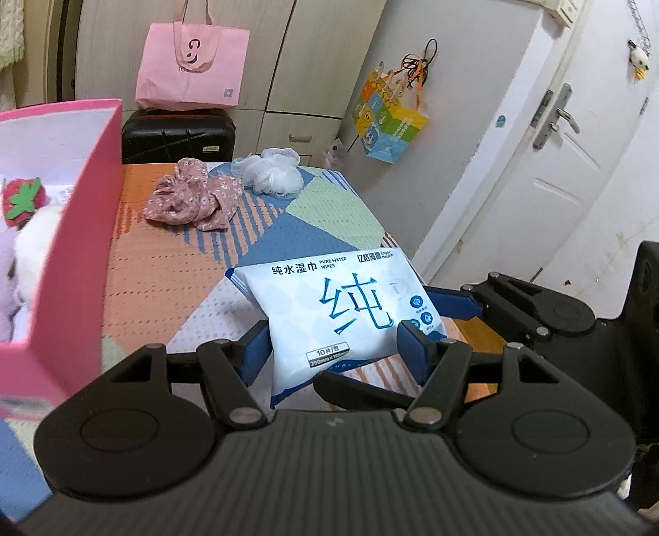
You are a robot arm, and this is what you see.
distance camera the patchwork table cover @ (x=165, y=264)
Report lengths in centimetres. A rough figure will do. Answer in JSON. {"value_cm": 26}
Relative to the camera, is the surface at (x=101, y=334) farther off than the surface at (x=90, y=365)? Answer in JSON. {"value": true}
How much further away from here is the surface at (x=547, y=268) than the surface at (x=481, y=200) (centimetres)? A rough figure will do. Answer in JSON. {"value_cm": 54}
